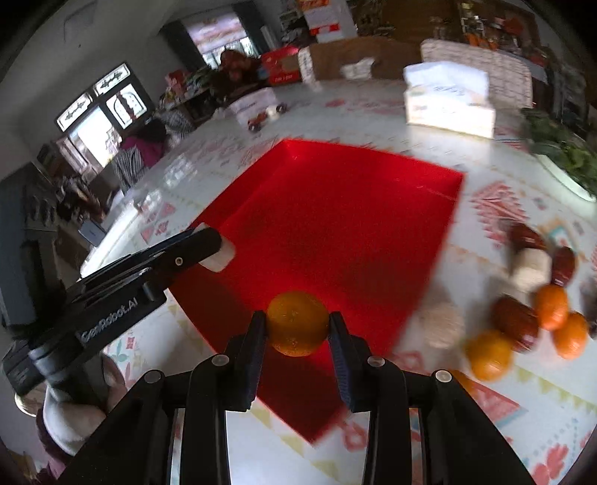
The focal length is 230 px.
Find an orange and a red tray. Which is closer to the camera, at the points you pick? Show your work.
Orange: pixel (297, 320), depth ≈ 10.3 cm
Red tray: pixel (349, 226), depth ≈ 20.0 cm
Comparison: 10.3 < 20.0
Closer to the camera: orange
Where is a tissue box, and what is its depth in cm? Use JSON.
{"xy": [428, 106], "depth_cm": 22.9}
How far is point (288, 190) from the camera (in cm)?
25.9
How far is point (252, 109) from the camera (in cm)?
56.8
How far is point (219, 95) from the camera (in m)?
2.641
